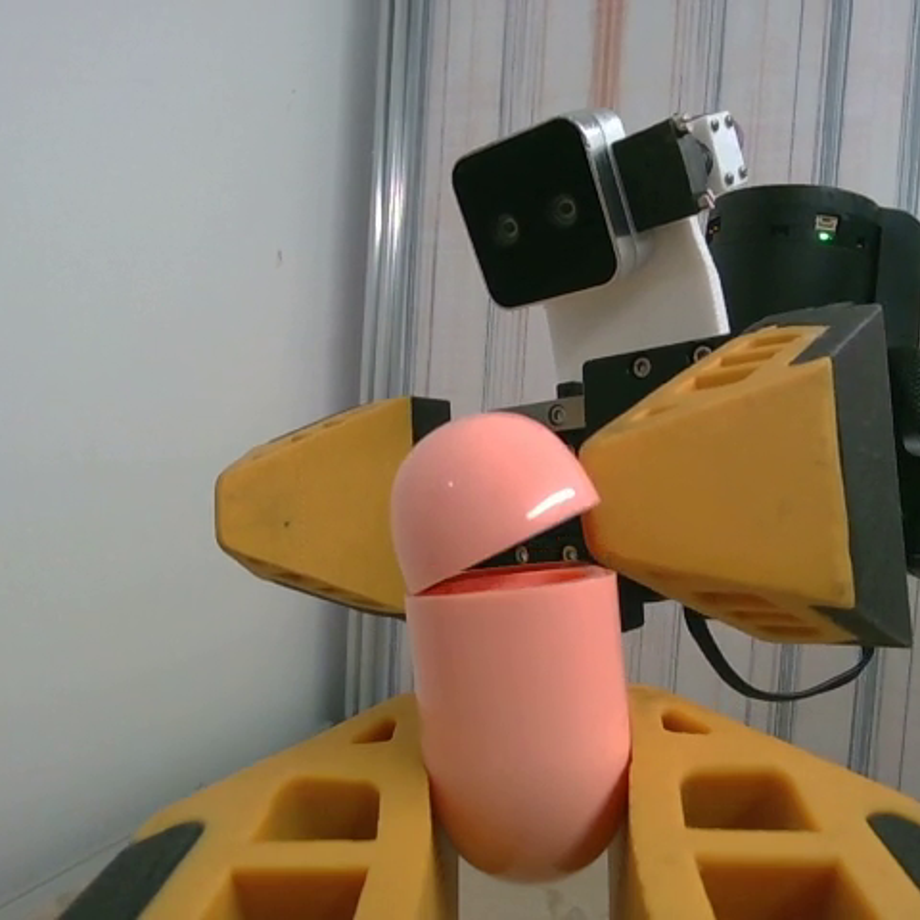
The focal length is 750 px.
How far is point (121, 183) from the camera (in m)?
0.628
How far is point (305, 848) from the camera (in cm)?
6.4
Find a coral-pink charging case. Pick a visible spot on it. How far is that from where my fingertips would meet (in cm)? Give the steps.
Where the fingertips would meet: pixel (527, 727), depth: about 9.4 cm
Coral-pink charging case: pixel (518, 646), depth: about 6.4 cm
Forward = object depth - fingertip depth = 6.4 - 9.4 = -3.0 cm
Right of the fingertips: about -0.1 cm
Down from the fingertips: about -1.8 cm
Distance = sqrt(forward^2 + right^2 + down^2) = sqrt((-3.0)^2 + (-0.1)^2 + (-1.8)^2) = 3.5 cm
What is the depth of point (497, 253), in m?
0.199
